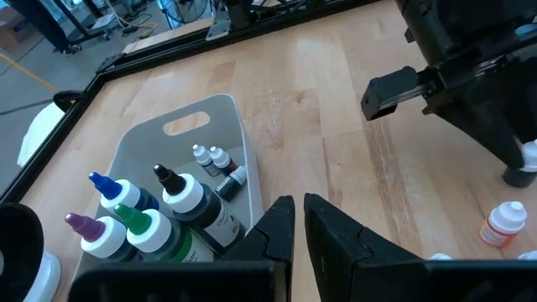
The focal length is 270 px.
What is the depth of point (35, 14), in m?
3.36
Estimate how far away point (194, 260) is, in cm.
21.1
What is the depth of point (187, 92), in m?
0.49
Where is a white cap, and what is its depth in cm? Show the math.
Location: (152, 239)
Opposite edges: (137, 247), (163, 216)
Apparent span = √((163 − 137)² + (247 − 216)²) = 40 px
Real span ≈ 2.6 cm
Distance from the camera = focal length × real span / apparent span = 270 × 2.6 / 40 = 17.6 cm
